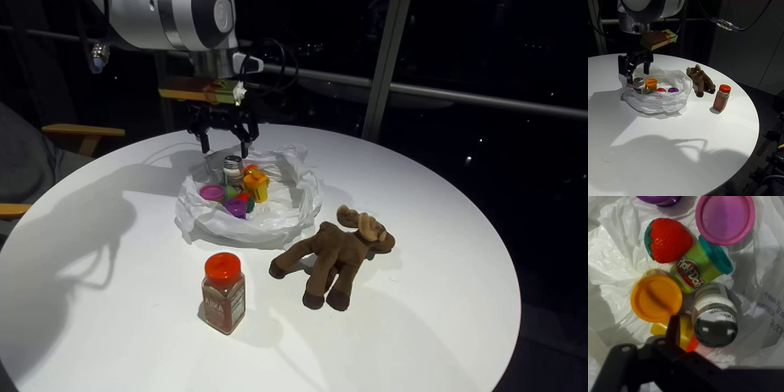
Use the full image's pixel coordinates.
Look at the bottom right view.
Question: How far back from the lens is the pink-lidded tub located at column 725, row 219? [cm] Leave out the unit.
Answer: 17.5

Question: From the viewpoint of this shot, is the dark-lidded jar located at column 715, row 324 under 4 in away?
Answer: No.

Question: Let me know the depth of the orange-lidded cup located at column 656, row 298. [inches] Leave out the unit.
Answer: 8.0

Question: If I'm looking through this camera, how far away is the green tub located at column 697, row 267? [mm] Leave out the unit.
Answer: 200

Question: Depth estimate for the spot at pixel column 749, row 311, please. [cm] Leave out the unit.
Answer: 21.5

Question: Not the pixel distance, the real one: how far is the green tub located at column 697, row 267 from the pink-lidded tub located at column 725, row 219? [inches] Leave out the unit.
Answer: 2.1

